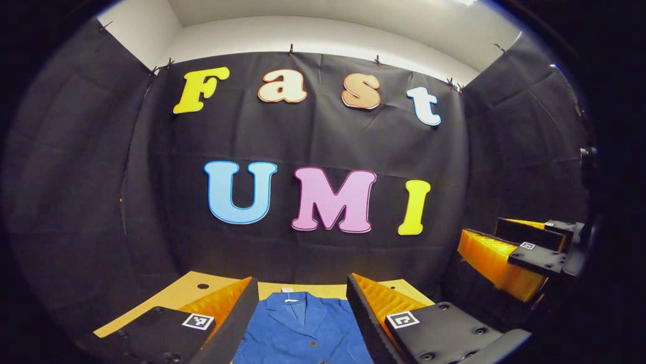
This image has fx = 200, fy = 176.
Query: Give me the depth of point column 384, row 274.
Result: 89.3 cm
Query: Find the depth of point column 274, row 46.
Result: 89.3 cm
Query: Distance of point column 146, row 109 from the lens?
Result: 72.6 cm
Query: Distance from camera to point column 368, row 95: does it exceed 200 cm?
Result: No
